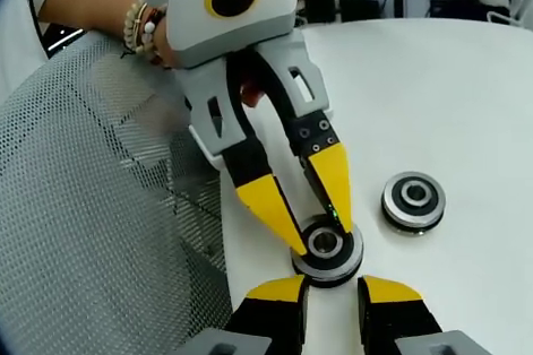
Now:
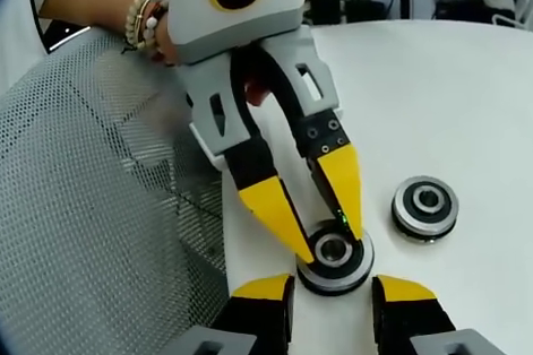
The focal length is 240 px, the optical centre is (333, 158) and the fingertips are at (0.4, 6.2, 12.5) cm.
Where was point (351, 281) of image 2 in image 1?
[341, 272]
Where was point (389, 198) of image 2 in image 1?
[379, 192]
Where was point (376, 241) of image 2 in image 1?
[365, 234]
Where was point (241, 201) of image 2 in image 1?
[238, 198]
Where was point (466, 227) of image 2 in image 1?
[454, 220]
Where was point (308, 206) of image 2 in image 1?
[301, 201]
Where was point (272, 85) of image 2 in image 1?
[266, 87]
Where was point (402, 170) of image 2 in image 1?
[391, 165]
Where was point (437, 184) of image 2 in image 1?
[424, 179]
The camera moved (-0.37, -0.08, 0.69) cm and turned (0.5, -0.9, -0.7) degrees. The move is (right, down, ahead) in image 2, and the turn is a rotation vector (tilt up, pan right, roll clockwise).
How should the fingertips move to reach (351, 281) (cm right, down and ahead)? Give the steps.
Match in image 1: (341, 272)
Lens distortion: too large to triangulate
Depth by eye ≈ 10.8 cm
Right of the camera ≈ 0.9 cm
Down from the camera ≈ 6.1 cm
From the fingertips = (right, down, depth) - fingertips = (0.9, 6.1, 10.8) - (0.4, 6.2, 12.5) = (0.5, -0.1, -1.7) cm
Between the fingers? yes
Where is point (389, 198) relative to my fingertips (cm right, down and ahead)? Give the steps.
Match in image 1: (379, 192)
Lens distortion: small
Without the rotation = (379, 192) rotated by (-0.5, 0.9, 0.7) degrees = (383, 195)
Parallax in x = 383 - 389 = -6 px, too small to triangulate
Depth by eye ≈ 16.1 cm
Right of the camera = (x - centre x) × depth / focal length = (389 - 333) × 16.1 / 240 = 3.8 cm
Down from the camera = (y - centre y) × depth / focal length = (198 - 158) × 16.1 / 240 = 2.7 cm
From the fingertips = (right, down, depth) - fingertips = (3.8, 2.7, 16.1) - (0.4, 6.2, 12.5) = (3.4, -3.5, 3.6) cm
Between the fingers? no
